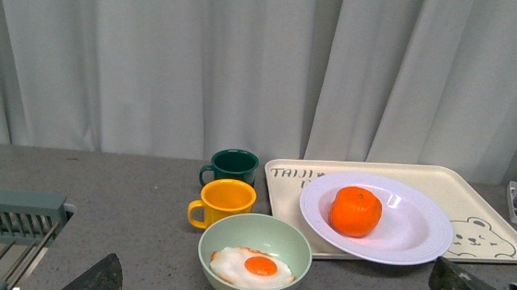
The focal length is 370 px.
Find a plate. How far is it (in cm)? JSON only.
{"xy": [412, 234], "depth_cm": 56.8}
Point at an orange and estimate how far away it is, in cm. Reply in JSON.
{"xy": [355, 211], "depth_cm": 52.2}
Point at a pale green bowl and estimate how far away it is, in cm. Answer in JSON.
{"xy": [264, 234], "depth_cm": 49.5}
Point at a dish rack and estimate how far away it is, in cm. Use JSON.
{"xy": [0, 232], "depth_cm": 62.0}
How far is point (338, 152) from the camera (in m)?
0.714
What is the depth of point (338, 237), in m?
0.512
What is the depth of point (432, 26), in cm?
56.9
